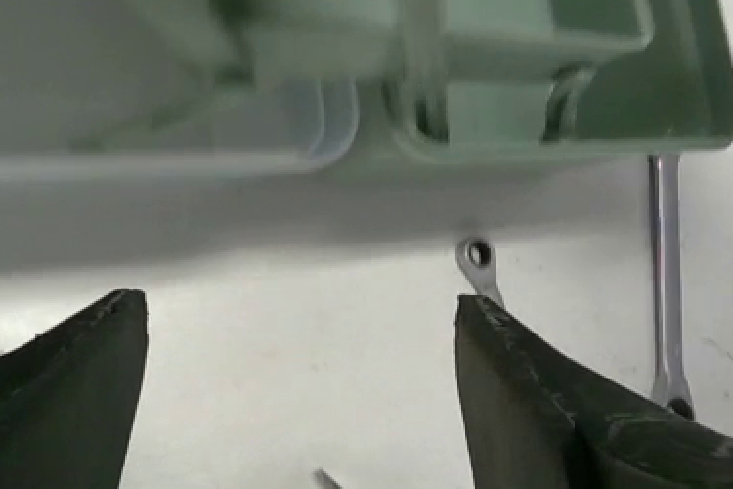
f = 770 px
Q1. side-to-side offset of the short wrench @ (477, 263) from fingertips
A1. 9.0 centimeters to the right

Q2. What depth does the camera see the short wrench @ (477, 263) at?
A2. 43.0 centimeters

